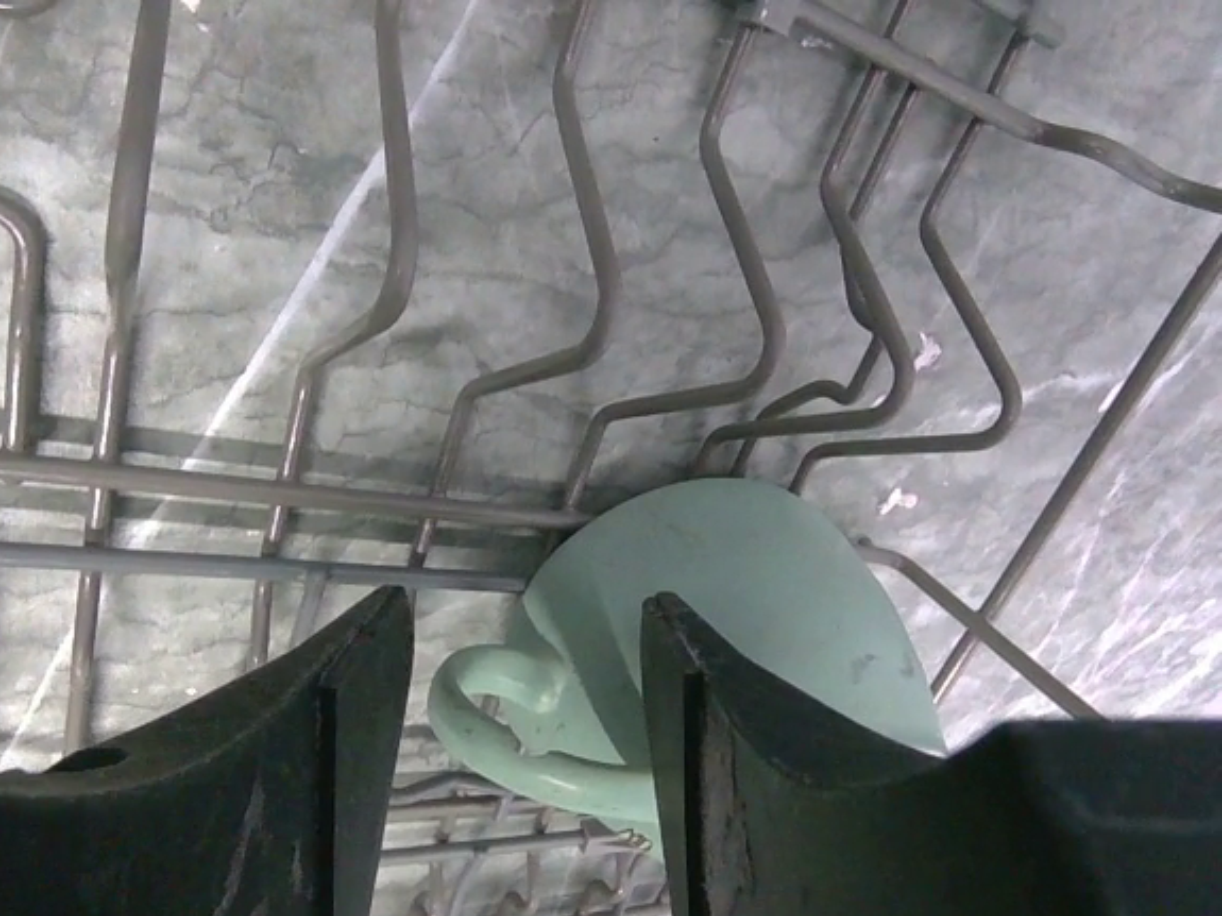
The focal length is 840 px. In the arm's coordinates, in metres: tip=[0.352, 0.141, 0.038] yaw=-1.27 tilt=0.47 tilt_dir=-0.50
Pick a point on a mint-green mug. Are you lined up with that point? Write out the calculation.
Mint-green mug: pixel (764, 608)
Where the gripper would land: (533, 584)
Gap right in the picture ≈ 0.033 m
Gap up in the picture ≈ 0.003 m
Picture right, in the arm's axes = (cos(yaw), sin(yaw)) = (cos(-1.27), sin(-1.27)) = (0.296, -0.955)
Picture up, in the arm's axes = (-sin(yaw), cos(yaw)) = (0.955, 0.296)
Move = gap right × picture right + gap up × picture up = 0.033 × (0.296, -0.955) + 0.003 × (0.955, 0.296) = (0.013, -0.031) m
Target = tip + move = (0.352, 0.141) + (0.013, -0.031) = (0.365, 0.110) m
Distance to move = √(0.013² + (-0.031)²) = 0.034 m
Lined up (within 0.02 m)? 0.034 ≥ 0.02, so no
